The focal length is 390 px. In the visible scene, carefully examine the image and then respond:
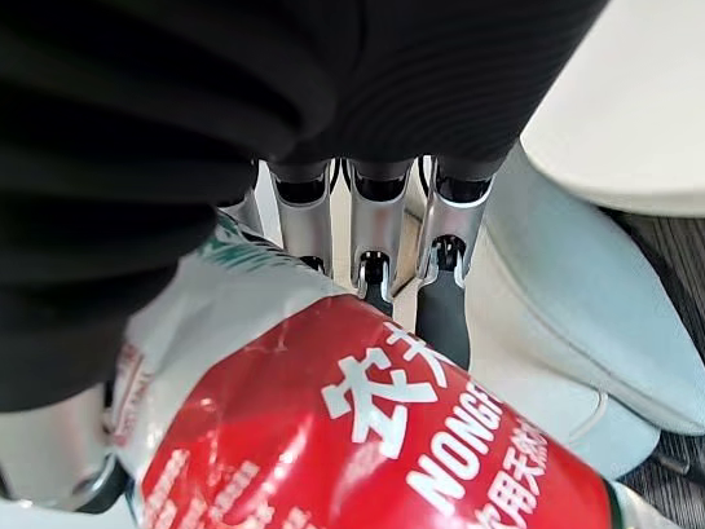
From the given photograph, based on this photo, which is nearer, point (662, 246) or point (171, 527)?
point (171, 527)

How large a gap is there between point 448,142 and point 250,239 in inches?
1.97

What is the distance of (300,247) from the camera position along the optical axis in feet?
0.448

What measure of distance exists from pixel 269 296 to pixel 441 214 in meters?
0.065

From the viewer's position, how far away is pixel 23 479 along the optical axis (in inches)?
2.74

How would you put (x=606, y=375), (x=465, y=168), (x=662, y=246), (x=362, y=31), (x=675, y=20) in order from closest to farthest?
1. (x=362, y=31)
2. (x=465, y=168)
3. (x=675, y=20)
4. (x=606, y=375)
5. (x=662, y=246)

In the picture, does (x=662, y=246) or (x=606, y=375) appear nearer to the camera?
(x=606, y=375)

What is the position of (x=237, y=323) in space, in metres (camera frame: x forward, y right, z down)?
(0.075, -0.023, 0.012)

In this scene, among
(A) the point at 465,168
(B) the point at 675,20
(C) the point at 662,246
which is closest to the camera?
(A) the point at 465,168

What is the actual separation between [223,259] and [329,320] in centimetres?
2.8

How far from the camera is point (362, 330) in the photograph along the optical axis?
0.254 ft

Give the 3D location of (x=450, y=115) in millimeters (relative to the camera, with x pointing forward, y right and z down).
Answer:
(69, 17, -25)

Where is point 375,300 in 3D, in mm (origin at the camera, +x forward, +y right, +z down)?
(143, 8, 14)

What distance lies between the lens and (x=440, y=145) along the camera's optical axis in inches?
3.03

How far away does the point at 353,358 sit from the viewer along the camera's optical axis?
0.236 feet

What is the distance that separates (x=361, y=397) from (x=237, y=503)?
0.083ft

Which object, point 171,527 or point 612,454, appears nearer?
point 171,527

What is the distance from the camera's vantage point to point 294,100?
53 millimetres

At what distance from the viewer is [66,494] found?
0.239 ft

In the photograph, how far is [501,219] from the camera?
42.4 centimetres

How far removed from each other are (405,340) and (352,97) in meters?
0.045

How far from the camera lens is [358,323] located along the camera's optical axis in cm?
7.9

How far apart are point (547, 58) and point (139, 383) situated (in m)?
0.086
